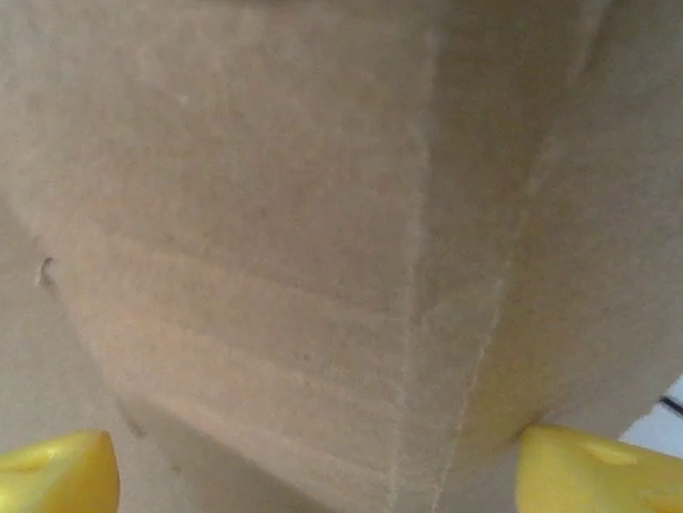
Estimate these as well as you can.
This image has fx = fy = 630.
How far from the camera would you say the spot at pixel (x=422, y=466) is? It's 9.5 cm away.
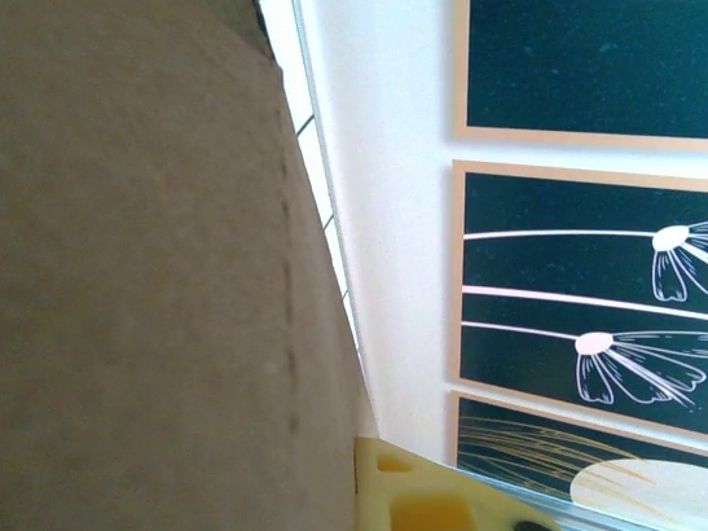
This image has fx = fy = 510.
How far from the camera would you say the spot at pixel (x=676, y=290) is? It's 45.4 cm away.
